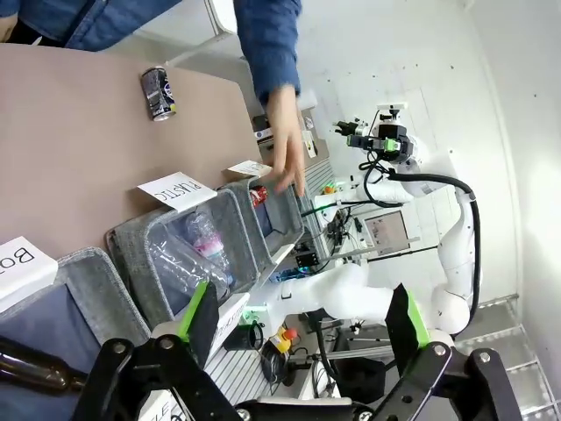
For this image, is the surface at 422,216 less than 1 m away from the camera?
No.
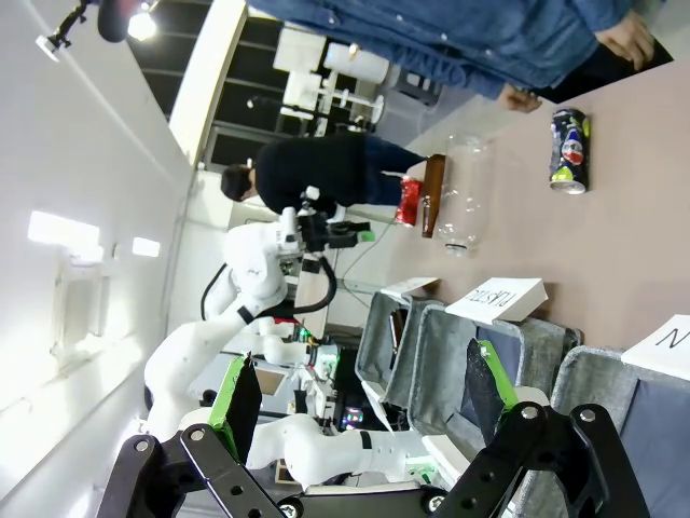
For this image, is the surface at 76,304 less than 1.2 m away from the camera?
No.
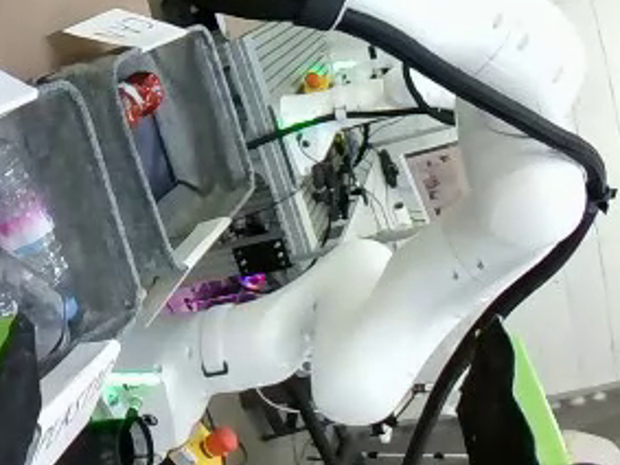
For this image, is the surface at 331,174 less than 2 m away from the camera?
No.
